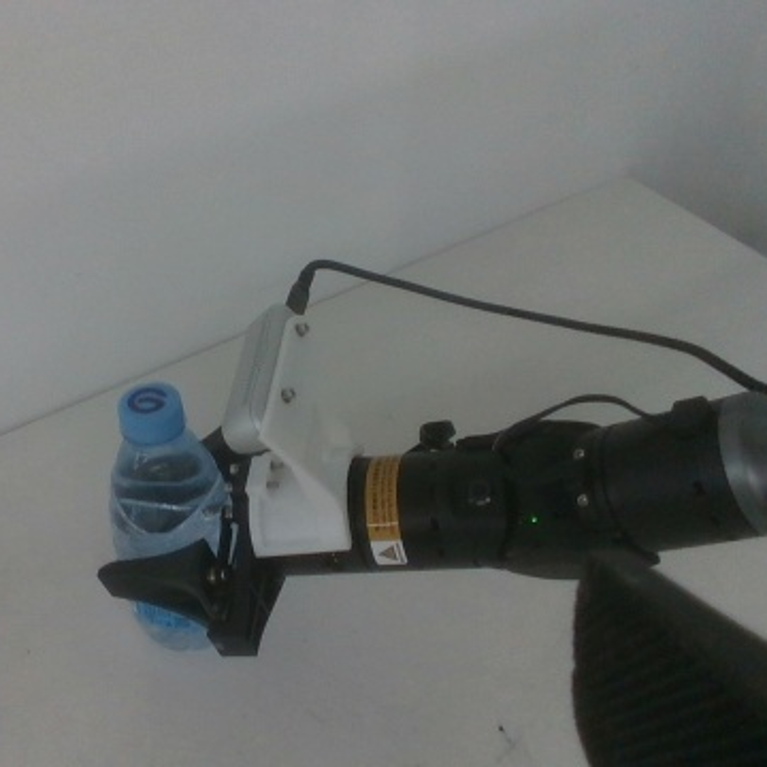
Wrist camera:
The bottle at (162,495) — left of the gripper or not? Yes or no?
Yes.
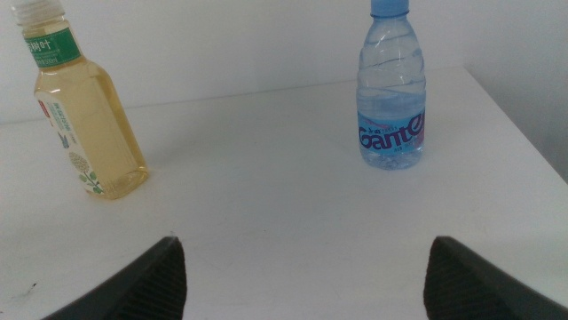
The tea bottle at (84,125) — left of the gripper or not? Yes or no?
Yes.
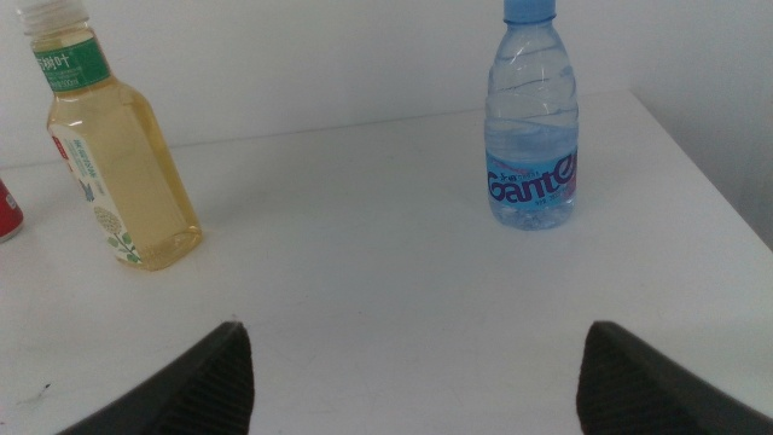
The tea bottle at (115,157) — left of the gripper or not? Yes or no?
Yes.
